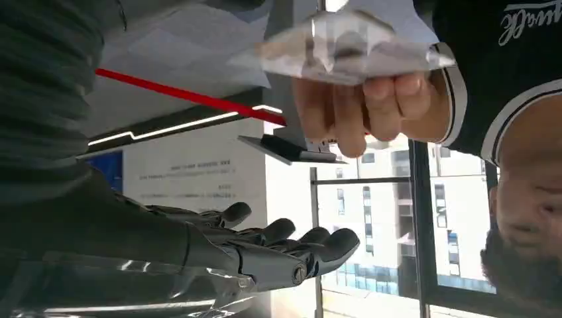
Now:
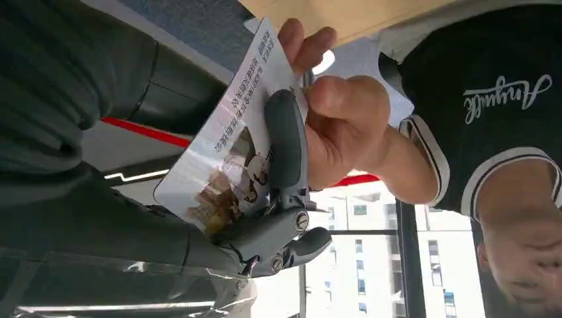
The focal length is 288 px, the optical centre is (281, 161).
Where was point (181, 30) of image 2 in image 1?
out of view
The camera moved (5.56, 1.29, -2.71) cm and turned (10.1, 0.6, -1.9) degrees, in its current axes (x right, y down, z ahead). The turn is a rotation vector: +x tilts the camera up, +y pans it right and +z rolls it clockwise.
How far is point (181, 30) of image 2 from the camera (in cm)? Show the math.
In image 1: out of view, so can't triangulate
Depth ≈ 174.8 cm
